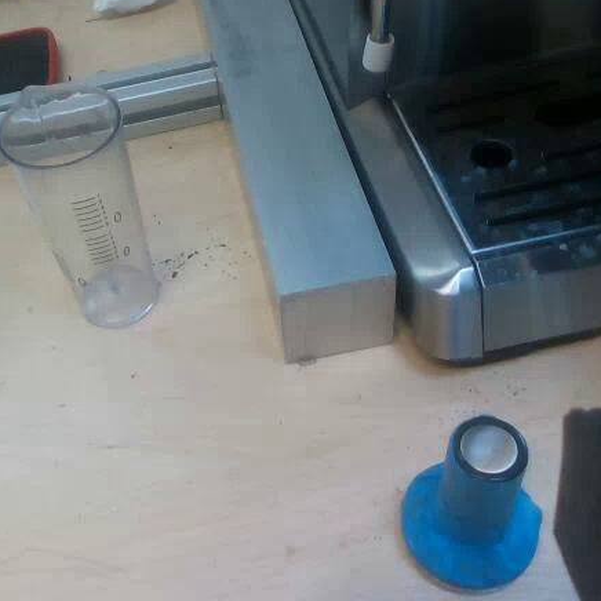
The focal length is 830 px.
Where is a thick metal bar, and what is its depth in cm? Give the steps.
Location: (299, 174)
Opposite edges: (239, 153), (337, 129)
Apparent span = √((337 - 239)² + (153 - 129)²) = 101 px
Physical span ≈ 4.9 cm
Depth = focal length × physical span / apparent span = 830 × 4.9 / 101 = 40.3 cm
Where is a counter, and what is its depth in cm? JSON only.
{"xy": [31, 408], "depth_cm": 39.2}
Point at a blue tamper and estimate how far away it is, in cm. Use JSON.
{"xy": [474, 512], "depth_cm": 28.7}
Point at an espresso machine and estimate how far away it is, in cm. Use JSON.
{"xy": [527, 201], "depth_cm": 35.7}
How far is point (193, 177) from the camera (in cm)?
47.9
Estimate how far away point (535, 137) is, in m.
0.381
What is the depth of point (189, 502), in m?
0.351
